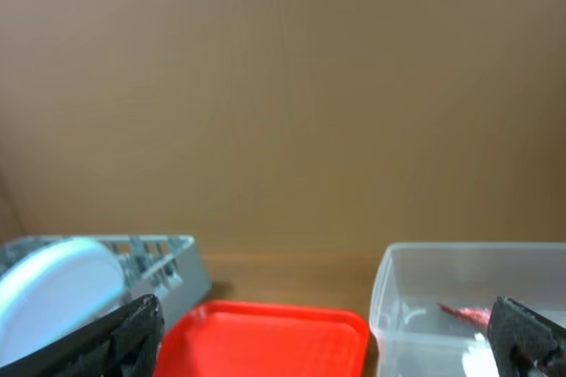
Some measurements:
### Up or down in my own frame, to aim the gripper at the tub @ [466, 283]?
Down.

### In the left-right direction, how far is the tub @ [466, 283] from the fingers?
Right: 19.0 centimeters.

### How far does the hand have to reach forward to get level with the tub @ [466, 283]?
Approximately 29.6 centimeters.

